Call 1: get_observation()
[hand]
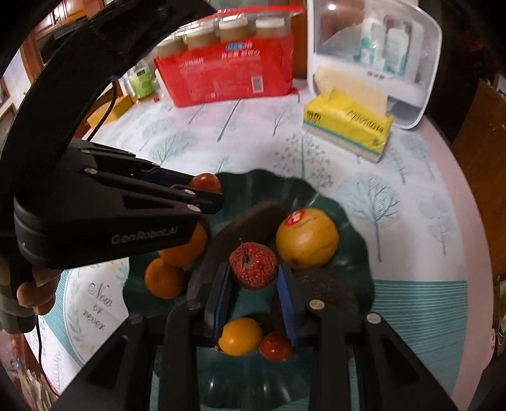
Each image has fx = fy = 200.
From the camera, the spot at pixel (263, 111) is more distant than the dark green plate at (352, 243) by 6.7 inches.
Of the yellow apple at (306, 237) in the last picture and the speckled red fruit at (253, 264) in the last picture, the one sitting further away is the yellow apple.
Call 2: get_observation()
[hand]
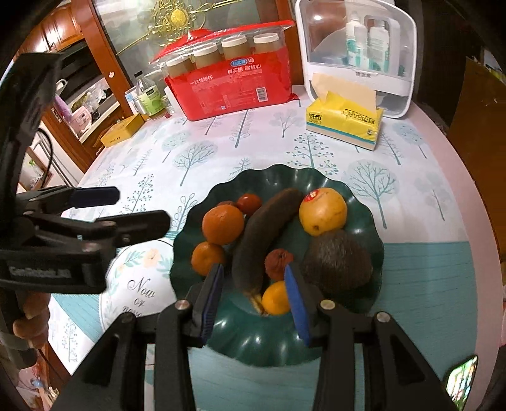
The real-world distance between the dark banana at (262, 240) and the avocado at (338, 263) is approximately 3.1 inches.
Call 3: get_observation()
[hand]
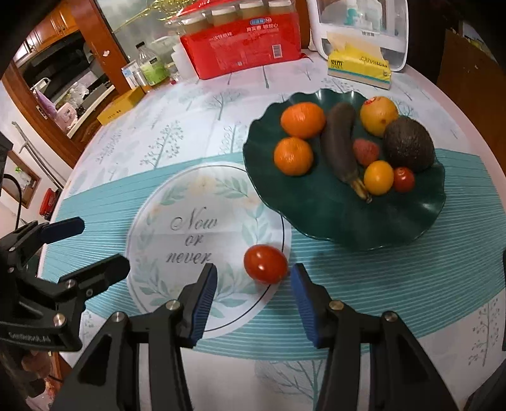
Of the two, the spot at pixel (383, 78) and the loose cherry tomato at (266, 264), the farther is the spot at pixel (383, 78).
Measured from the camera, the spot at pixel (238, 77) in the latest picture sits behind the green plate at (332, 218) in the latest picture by 8.2 inches.
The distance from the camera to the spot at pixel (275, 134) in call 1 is 11.4 inches.
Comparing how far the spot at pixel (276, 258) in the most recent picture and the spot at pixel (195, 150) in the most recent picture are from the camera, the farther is the spot at pixel (195, 150) in the most recent picture.
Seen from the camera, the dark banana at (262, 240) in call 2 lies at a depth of 7.6 inches.
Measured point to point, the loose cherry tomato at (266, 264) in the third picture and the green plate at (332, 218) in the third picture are 2.8 inches apart.
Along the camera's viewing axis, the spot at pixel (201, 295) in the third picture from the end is 3.3 inches out.
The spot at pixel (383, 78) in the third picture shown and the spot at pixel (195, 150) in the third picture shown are 14.9 inches apart.
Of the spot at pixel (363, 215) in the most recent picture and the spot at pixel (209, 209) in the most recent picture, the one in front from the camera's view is the spot at pixel (363, 215) in the most recent picture.
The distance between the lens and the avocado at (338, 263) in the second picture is 5.7 inches.
